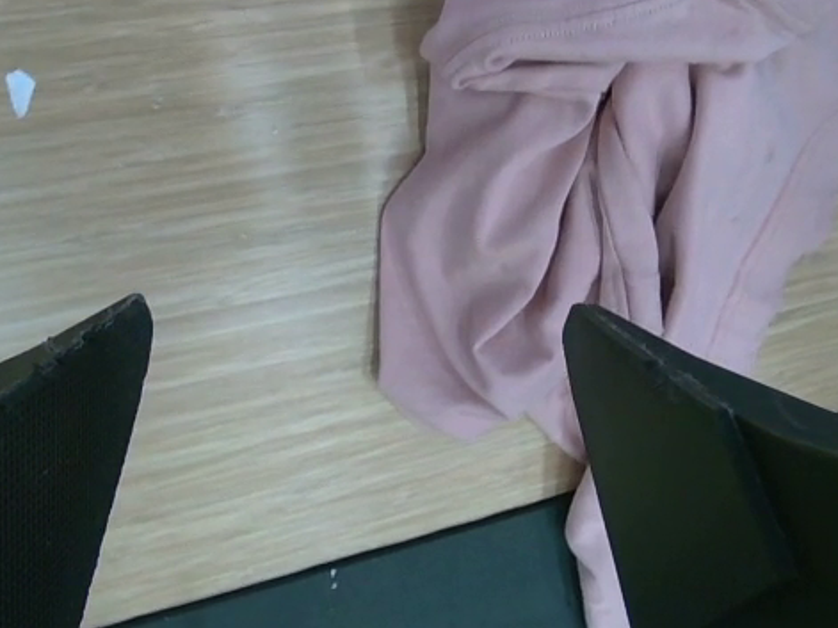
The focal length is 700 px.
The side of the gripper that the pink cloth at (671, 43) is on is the right.
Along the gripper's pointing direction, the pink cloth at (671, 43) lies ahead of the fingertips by 11.9 cm.
